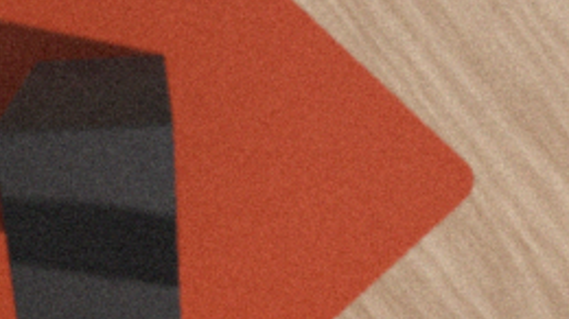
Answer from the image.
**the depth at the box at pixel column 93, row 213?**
18.5 cm.

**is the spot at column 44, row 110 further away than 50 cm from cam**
No.

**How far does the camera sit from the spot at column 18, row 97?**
20.7 cm.

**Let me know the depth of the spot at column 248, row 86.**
27.2 cm.

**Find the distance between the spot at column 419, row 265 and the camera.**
30.8 cm.

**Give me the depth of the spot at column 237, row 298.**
29.8 cm.

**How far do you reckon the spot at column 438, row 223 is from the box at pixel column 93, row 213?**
15.7 cm.

